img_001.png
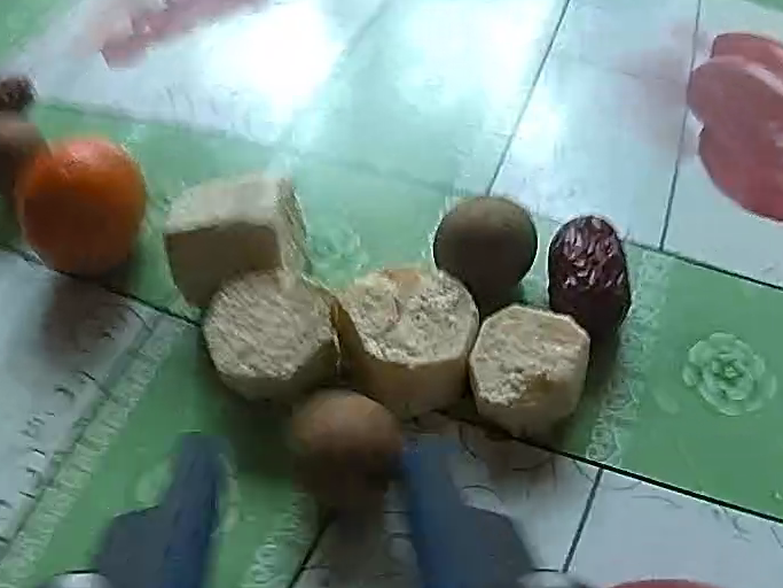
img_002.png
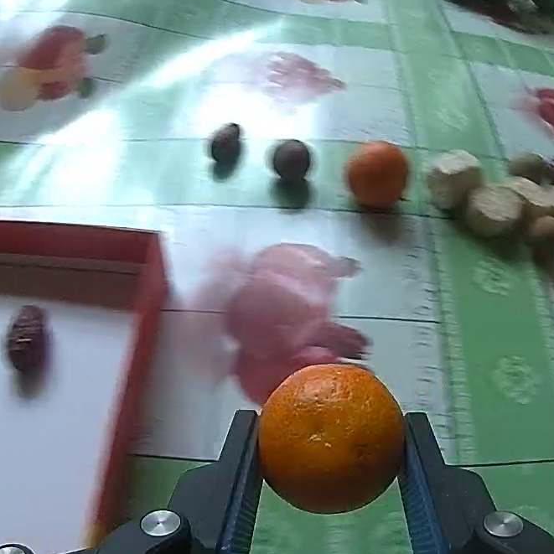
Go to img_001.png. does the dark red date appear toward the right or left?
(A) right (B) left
A
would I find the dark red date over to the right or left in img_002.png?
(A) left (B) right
A
